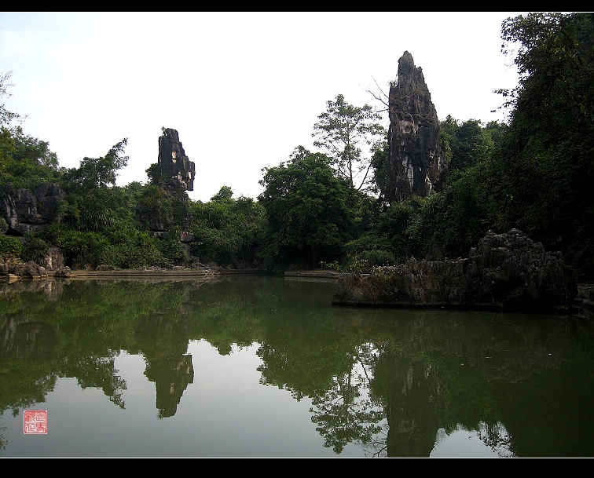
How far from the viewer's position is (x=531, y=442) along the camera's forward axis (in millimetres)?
3316

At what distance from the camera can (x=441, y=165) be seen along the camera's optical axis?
26.2 m

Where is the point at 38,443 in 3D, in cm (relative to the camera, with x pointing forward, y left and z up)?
(328, 176, -139)

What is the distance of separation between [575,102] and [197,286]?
15387 millimetres

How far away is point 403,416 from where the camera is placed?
401 cm

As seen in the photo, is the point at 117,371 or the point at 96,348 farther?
the point at 96,348

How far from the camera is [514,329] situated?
8031 mm

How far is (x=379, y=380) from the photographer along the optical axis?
5.06m

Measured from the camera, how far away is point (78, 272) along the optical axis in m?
23.8

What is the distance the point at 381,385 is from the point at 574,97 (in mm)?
5448

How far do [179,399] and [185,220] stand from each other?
95.4ft

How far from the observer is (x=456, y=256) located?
16.3 meters

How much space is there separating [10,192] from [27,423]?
24904 mm

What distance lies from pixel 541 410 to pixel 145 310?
8.63 m

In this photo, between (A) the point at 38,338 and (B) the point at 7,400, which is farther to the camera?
(A) the point at 38,338

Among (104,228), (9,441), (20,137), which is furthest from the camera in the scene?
(20,137)

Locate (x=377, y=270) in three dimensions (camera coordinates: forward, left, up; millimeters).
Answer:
(11250, -1882, -734)

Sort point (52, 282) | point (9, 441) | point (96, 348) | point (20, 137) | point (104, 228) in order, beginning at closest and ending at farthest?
point (9, 441)
point (96, 348)
point (52, 282)
point (104, 228)
point (20, 137)

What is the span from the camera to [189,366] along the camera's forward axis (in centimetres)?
561

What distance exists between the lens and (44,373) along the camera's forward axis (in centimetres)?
512

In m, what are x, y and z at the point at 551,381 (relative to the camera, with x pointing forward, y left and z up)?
(4.83, -2.56, -1.44)

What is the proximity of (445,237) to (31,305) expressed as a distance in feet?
41.5

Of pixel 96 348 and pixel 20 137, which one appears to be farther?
pixel 20 137
